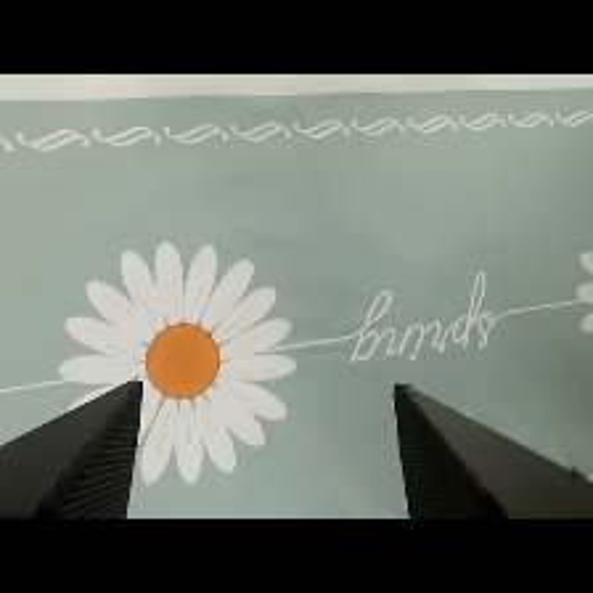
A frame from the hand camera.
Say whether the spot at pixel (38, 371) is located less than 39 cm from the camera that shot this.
yes
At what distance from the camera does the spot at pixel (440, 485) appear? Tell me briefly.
9.6 cm from the camera.
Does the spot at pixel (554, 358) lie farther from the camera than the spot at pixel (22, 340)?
yes
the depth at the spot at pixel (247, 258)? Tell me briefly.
33.6 cm or so.
